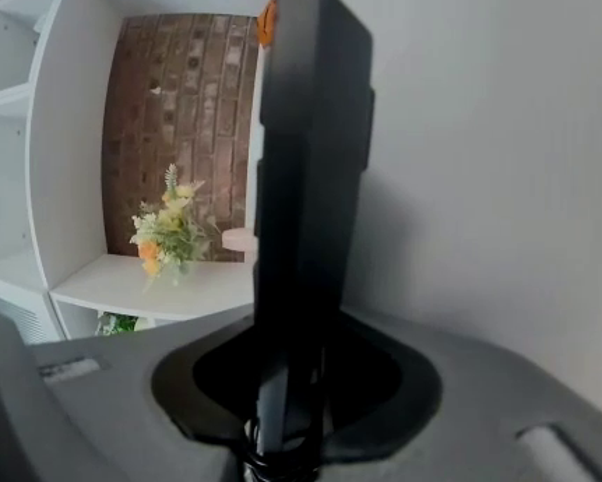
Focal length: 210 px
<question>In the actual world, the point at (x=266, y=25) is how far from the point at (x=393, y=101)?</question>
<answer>450 mm</answer>
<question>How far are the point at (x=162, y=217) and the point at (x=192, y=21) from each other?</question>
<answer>626 mm</answer>
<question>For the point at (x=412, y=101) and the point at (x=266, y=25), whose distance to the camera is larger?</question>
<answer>The point at (x=266, y=25)</answer>
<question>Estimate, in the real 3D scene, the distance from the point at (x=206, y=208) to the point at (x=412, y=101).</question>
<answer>631 mm</answer>
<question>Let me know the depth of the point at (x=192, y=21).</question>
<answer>386 mm</answer>
